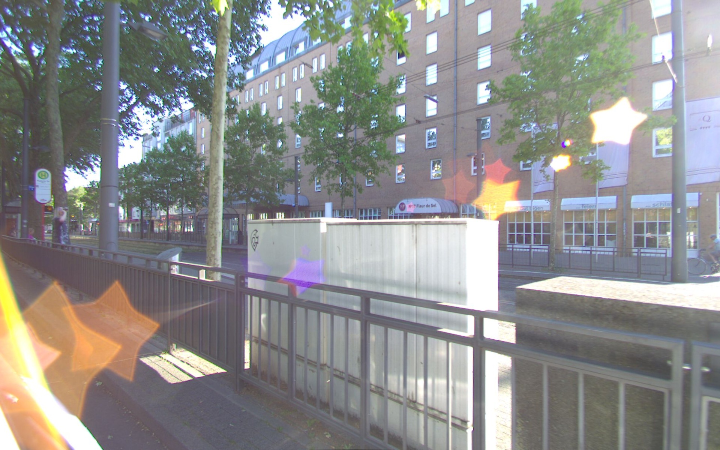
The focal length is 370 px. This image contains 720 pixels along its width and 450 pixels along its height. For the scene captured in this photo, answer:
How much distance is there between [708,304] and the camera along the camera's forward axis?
26.6 feet

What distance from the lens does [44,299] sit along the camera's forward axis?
23.6 ft

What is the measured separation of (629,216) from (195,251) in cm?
3037

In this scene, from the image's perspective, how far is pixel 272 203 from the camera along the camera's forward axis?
105 ft

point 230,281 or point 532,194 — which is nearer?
point 230,281

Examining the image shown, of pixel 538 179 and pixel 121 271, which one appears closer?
pixel 121 271

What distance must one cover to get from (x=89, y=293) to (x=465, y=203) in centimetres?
2800

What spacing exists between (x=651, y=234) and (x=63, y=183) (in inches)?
1370

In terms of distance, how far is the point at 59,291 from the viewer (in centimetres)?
803

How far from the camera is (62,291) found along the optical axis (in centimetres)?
789

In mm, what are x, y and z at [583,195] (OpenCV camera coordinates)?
(15221, -1788, 24893)

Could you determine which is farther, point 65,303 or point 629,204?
point 629,204

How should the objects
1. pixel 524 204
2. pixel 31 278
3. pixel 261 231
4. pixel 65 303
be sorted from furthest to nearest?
pixel 524 204
pixel 31 278
pixel 65 303
pixel 261 231

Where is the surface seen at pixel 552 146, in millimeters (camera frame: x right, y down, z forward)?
(7590, -2891, 14304)

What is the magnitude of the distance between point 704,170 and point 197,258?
26220 millimetres

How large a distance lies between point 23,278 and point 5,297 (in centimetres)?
240

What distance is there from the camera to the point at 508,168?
28307 millimetres

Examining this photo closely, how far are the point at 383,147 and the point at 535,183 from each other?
9.92 metres

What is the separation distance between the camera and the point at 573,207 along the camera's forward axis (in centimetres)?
2493

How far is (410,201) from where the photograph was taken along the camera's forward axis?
31052mm

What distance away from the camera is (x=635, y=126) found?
11.8 meters

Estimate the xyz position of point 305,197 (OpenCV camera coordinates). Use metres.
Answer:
(-5.91, -3.08, 44.92)

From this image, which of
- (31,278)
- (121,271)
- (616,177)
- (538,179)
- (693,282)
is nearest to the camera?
(121,271)
